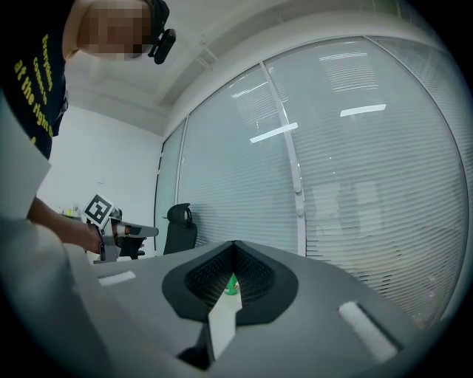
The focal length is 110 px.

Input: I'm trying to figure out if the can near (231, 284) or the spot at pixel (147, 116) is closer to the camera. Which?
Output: The can near (231, 284), I think.
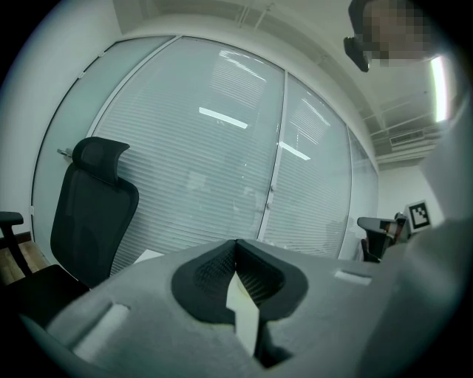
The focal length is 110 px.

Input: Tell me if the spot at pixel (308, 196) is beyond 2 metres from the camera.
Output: Nope
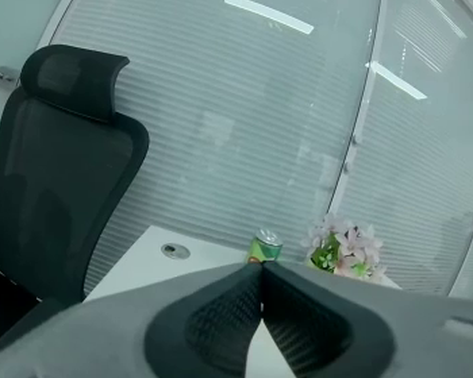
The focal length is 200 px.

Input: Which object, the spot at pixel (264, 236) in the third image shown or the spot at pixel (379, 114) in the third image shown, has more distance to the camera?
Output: The spot at pixel (379, 114) in the third image shown is further away.
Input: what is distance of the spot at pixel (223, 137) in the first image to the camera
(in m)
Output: Estimated at 0.803 metres.
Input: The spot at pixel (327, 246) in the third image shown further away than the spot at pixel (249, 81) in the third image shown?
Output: Nope
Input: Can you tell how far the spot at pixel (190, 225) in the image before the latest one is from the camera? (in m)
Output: Estimated at 0.474 metres.
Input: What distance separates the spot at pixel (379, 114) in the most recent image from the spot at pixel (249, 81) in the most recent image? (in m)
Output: About 0.465 metres, straight-line.
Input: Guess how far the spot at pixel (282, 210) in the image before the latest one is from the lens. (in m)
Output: 0.616 metres from the camera.
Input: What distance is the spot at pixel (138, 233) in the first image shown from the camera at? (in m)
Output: Estimated at 0.204 metres.
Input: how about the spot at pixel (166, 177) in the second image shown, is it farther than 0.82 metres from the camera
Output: Nope
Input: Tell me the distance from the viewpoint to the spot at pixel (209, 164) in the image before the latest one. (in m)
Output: Maybe 0.513 metres.
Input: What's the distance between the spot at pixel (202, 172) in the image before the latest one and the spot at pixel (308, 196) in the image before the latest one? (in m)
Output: 0.696 metres
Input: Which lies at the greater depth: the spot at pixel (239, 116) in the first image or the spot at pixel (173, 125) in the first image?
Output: The spot at pixel (173, 125) in the first image, by depth.
